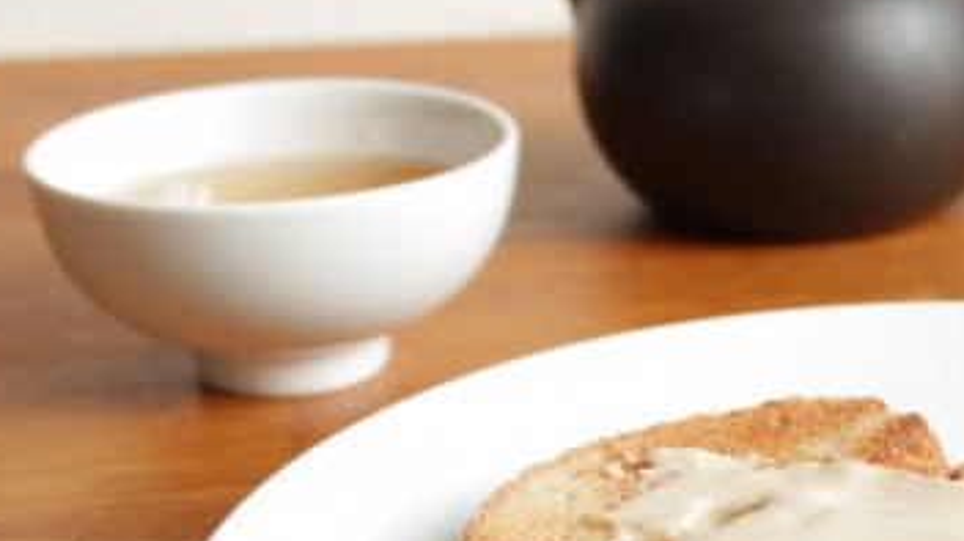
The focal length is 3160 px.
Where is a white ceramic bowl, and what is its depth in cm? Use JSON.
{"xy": [276, 251], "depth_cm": 59.6}
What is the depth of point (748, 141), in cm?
68.6
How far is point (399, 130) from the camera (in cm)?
67.0
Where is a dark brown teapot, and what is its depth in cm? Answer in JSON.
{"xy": [822, 56], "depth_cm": 68.0}
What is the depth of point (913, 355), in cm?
59.2
